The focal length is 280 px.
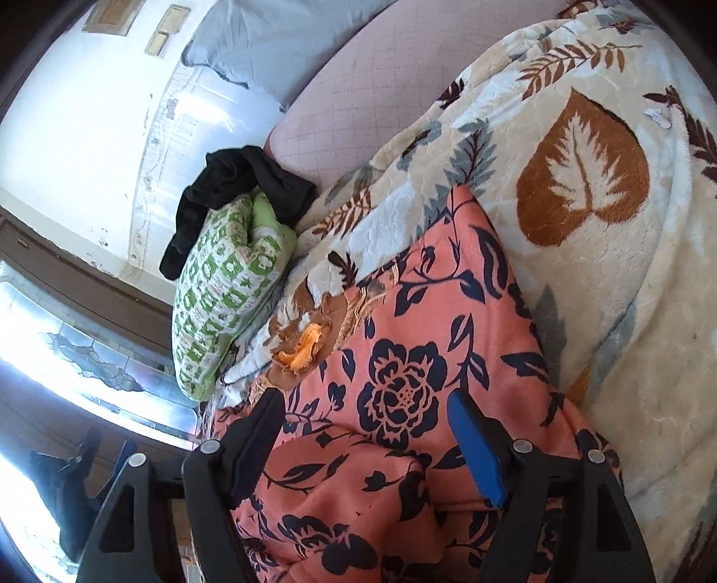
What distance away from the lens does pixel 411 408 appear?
0.530 feet

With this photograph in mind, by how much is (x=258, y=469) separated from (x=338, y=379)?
0.15 m

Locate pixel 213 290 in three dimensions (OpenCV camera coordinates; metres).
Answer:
(-0.268, -0.045, 0.439)

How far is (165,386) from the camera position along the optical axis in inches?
35.00

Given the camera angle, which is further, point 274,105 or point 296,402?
point 274,105

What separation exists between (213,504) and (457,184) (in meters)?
0.28

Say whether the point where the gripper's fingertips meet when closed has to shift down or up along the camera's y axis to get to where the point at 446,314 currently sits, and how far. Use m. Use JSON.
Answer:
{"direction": "up", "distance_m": 0.037}

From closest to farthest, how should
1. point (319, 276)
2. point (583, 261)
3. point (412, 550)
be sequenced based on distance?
1. point (412, 550)
2. point (583, 261)
3. point (319, 276)

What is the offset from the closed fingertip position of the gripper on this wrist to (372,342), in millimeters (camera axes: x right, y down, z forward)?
(6, -17, 74)

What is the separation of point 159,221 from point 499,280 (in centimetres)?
110.5

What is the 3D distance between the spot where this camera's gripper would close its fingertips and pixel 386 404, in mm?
53

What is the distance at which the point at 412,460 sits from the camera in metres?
0.12

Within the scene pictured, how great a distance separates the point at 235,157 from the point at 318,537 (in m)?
0.59

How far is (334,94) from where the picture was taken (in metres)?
0.33

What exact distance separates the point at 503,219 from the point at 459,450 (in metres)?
0.16

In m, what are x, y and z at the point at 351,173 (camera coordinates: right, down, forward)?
(-0.020, -0.227, 0.399)

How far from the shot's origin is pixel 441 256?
0.18 meters

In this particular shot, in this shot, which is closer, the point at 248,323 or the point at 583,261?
the point at 583,261

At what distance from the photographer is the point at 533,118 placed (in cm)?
16.7

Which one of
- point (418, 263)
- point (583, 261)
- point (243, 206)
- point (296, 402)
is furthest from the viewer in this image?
point (243, 206)

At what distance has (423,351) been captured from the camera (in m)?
0.17

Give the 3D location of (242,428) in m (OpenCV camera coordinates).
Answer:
(-0.041, 0.038, 0.082)

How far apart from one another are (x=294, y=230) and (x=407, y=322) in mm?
373

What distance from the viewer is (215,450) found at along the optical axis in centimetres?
6.8

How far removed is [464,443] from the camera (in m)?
0.09

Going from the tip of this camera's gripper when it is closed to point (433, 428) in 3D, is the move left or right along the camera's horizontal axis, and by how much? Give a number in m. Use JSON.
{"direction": "right", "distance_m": 0.039}

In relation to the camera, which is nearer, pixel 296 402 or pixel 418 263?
pixel 418 263
